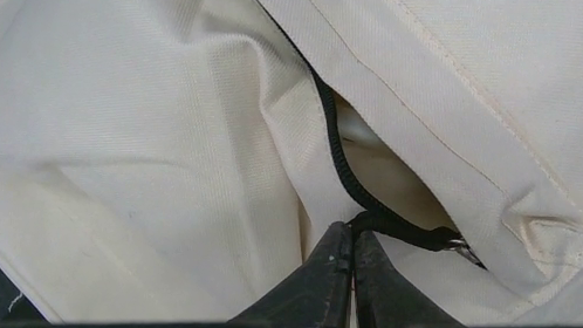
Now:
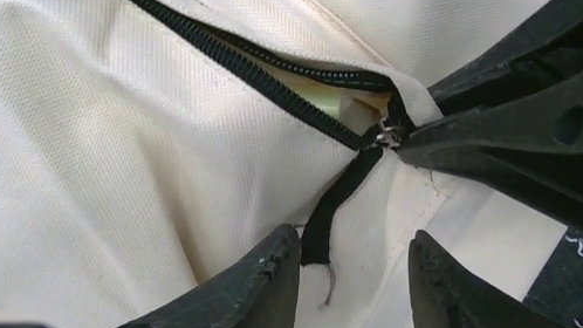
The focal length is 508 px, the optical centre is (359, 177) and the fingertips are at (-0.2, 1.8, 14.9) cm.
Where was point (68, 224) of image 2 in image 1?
[230, 210]
